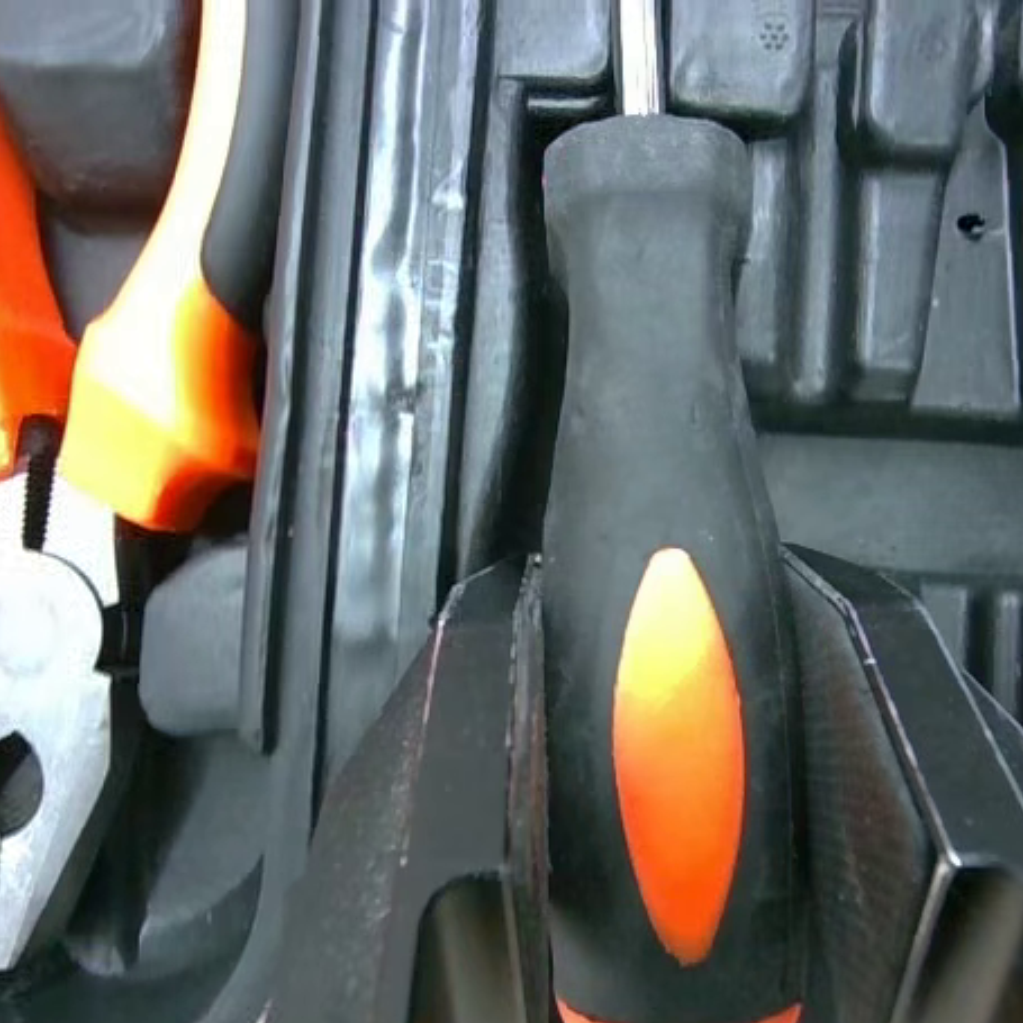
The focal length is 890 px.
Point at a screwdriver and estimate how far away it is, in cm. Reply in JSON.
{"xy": [653, 338], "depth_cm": 9.2}
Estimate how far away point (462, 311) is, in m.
0.096
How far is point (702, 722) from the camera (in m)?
0.078
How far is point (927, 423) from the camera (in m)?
0.111
